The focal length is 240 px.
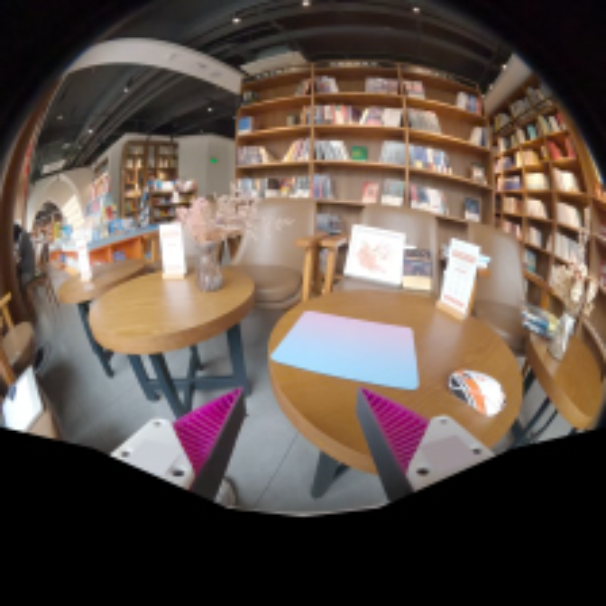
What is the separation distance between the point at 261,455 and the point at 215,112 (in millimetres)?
5234

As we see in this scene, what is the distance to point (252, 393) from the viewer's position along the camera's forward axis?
985 mm

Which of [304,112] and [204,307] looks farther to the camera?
[304,112]

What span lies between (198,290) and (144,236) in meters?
2.44

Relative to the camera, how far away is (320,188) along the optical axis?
200.9 centimetres

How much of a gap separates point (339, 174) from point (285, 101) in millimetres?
959

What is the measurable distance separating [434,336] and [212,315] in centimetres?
53.5

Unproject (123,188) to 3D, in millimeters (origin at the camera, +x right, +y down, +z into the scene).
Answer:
(-3888, -2461, 3472)

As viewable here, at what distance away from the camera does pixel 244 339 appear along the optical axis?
4.541 ft

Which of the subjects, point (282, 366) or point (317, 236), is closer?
point (282, 366)

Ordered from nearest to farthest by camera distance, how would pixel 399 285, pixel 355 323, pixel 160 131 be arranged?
pixel 355 323
pixel 399 285
pixel 160 131

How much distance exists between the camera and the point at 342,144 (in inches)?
68.49

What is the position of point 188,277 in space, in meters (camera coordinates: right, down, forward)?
(-0.433, -0.093, 0.814)

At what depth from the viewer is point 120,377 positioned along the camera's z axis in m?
0.94

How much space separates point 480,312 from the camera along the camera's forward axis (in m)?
0.83

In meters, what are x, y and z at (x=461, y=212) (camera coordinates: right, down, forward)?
(1.526, -0.866, 1.784)

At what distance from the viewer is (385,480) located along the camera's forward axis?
7.7cm

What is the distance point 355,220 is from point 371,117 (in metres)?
1.06

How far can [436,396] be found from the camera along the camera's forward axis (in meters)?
0.32

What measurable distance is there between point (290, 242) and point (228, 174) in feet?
18.75

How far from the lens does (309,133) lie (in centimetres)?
189.2

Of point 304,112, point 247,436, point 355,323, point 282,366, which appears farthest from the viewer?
point 304,112
